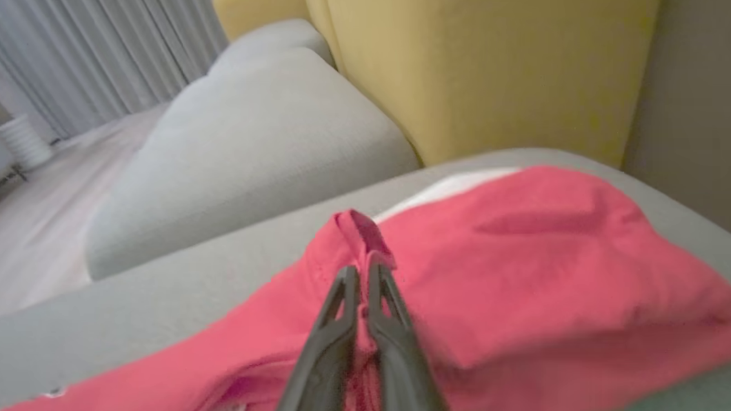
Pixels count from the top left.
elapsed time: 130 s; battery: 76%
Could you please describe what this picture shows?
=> A gripper is pinching a fold of reddish-pink fabric lying on a grey sofa with a yellow back section, with a curtain and a pale floor in the background.
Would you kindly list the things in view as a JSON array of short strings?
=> ["gripper", "cloth", "sofa", "curtain", "floor", "white ribbed object"]
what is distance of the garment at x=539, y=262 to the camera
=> 166 mm
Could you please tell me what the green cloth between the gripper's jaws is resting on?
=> The cloth is actually reddish-pink rather than green, and it is resting on a grey sofa.
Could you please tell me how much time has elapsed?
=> The elapsed time is 130 s.
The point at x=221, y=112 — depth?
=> 792 mm
